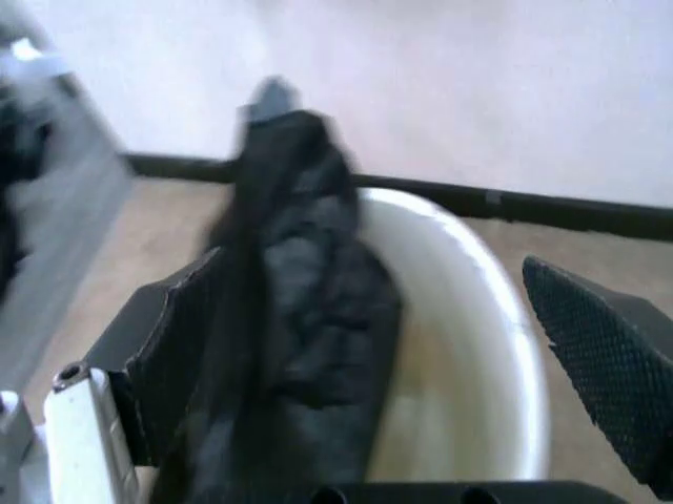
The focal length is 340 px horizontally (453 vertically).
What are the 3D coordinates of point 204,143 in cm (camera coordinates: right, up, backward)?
(-25.9, 16.8, -69.0)

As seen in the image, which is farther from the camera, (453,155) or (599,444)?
(453,155)

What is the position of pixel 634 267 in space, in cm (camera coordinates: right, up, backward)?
(46.4, -1.6, -51.8)

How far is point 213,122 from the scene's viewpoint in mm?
640

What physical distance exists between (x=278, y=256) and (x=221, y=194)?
530 millimetres

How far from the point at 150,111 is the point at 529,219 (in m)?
0.718

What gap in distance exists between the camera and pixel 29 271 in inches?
29.40

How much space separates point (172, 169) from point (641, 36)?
801 mm

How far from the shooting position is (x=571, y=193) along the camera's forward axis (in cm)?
52.1

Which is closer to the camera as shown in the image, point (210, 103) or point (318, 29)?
point (318, 29)

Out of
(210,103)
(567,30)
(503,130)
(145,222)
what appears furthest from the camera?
(145,222)

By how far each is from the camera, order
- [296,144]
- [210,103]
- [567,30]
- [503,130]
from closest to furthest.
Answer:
[296,144], [567,30], [503,130], [210,103]

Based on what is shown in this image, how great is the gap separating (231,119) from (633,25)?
566 millimetres

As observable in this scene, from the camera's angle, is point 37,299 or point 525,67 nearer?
point 525,67

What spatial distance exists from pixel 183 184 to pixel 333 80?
0.442m

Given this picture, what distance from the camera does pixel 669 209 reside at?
0.489m

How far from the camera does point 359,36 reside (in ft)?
1.471

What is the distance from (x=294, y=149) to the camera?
0.284m

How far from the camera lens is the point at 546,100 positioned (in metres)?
0.436

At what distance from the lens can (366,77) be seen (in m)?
0.486

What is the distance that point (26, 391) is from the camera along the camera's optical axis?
24.37 inches

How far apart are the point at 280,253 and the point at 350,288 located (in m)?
0.058

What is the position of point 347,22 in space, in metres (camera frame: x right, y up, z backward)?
(0.019, 0.224, -0.439)
